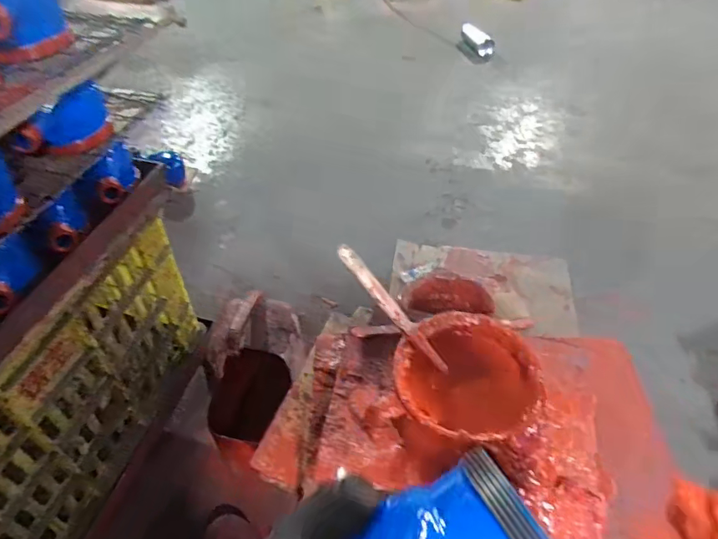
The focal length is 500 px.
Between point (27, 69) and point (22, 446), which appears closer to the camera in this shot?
point (27, 69)

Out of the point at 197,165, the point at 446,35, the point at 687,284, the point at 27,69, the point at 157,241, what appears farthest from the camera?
the point at 446,35

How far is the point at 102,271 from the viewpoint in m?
0.644

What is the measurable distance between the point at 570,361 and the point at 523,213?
0.987 m

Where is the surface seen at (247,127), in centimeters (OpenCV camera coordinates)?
(-50.7, -64.3, 226.8)

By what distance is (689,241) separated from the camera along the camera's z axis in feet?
4.617

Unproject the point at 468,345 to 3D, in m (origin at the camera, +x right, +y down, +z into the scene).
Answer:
(0.116, 0.081, 0.541)

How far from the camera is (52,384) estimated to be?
0.627 meters

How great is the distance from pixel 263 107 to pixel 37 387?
2033mm

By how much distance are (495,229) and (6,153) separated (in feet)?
4.273

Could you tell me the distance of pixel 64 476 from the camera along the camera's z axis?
668mm

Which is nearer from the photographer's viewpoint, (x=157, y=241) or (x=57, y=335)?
(x=57, y=335)

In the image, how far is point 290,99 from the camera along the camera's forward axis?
239.4 cm

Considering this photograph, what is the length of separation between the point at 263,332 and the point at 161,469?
13.06 inches

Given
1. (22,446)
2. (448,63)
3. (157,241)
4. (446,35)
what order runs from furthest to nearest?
(446,35) → (448,63) → (157,241) → (22,446)

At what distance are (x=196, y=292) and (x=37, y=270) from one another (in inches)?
31.34

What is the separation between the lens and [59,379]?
64.0 cm

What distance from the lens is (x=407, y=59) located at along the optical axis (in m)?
2.510

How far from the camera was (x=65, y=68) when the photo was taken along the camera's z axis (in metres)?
0.471

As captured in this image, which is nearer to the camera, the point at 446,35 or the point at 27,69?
the point at 27,69

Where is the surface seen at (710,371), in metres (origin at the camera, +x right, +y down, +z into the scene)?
(0.700, 0.204, 1.037)

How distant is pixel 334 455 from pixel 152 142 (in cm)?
215.1

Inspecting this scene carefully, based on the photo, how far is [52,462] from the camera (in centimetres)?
64.2
